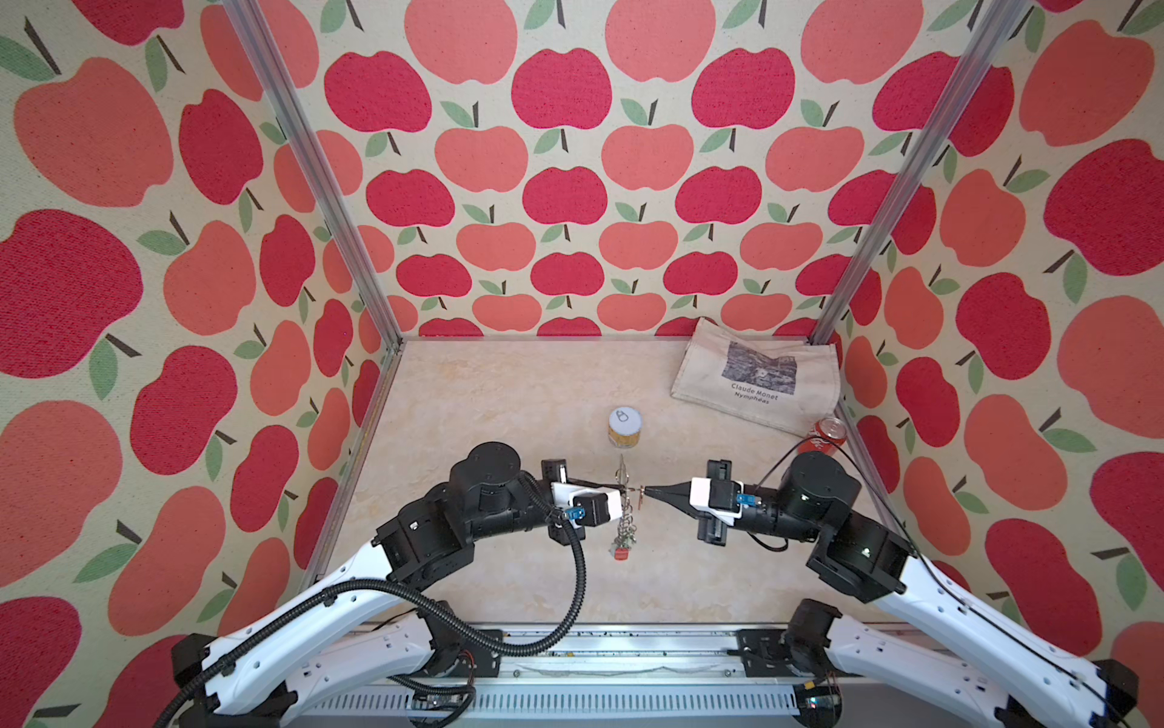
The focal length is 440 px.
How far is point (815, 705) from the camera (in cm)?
73.0
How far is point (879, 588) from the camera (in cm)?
46.6
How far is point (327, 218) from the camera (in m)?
0.972
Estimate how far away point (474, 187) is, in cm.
96.8
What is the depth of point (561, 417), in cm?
107.5
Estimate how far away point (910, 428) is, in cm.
91.6
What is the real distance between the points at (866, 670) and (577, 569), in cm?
46.4
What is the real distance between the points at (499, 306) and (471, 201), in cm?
29.4
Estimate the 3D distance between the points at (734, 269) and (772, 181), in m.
0.220
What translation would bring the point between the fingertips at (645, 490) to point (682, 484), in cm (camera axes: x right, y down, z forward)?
4.3, -1.3, -2.0
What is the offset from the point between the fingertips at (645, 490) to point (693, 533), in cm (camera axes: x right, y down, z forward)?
6.1, 5.5, -0.4
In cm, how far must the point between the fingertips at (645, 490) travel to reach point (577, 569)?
17.2
